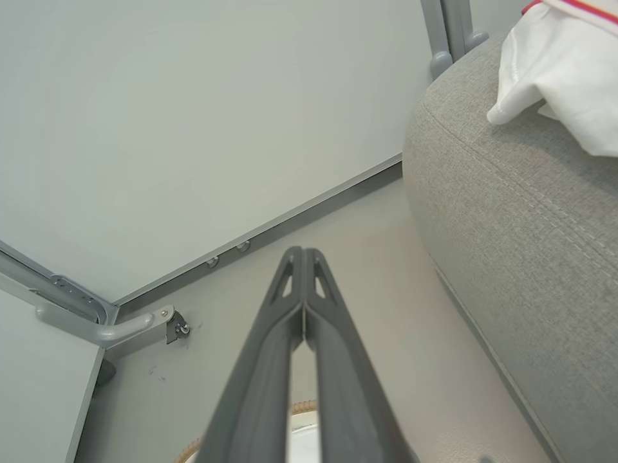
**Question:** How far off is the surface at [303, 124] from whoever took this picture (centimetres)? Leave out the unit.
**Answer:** 59.7

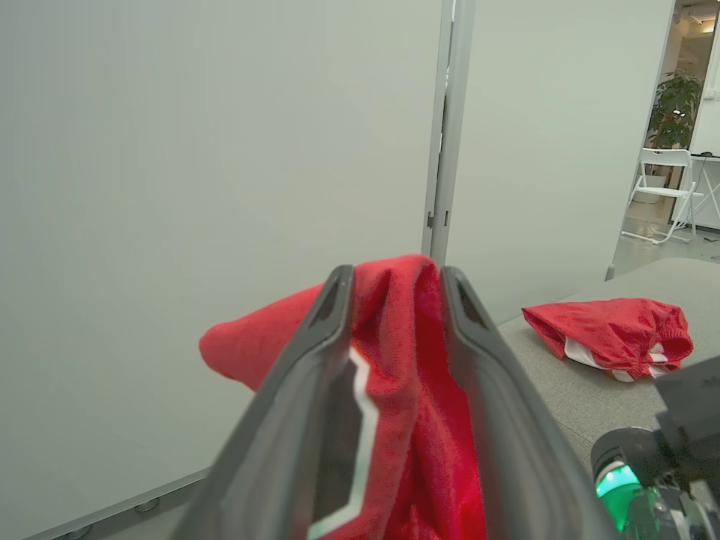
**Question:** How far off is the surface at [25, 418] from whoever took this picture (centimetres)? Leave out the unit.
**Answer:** 48.2

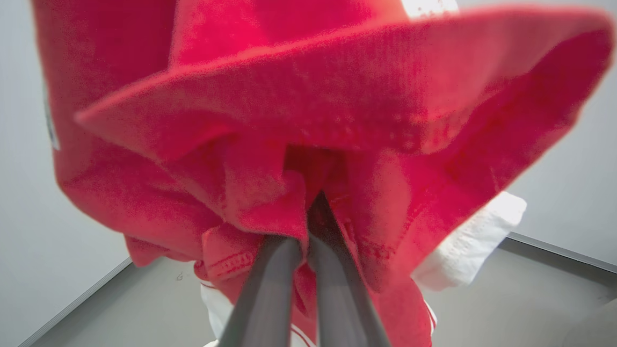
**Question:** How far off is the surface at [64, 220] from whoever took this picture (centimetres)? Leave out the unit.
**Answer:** 42.6

